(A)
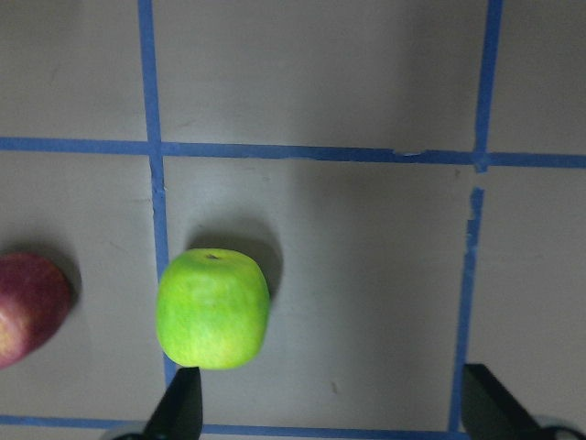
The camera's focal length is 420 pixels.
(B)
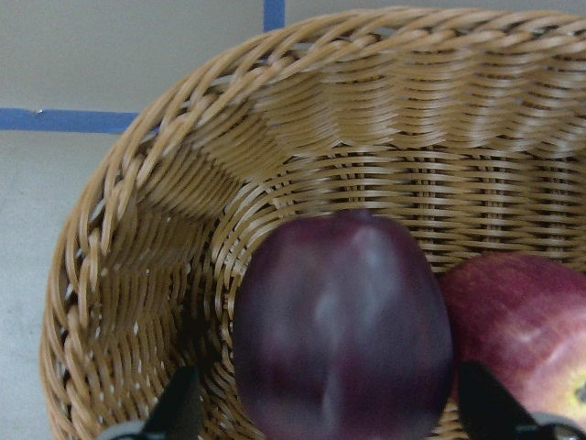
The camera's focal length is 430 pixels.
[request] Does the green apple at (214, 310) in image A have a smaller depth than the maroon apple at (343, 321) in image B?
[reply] Nope
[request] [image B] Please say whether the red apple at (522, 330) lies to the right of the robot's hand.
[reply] Yep
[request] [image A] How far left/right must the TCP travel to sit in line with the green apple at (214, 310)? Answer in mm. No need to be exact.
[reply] 63 millimetres left
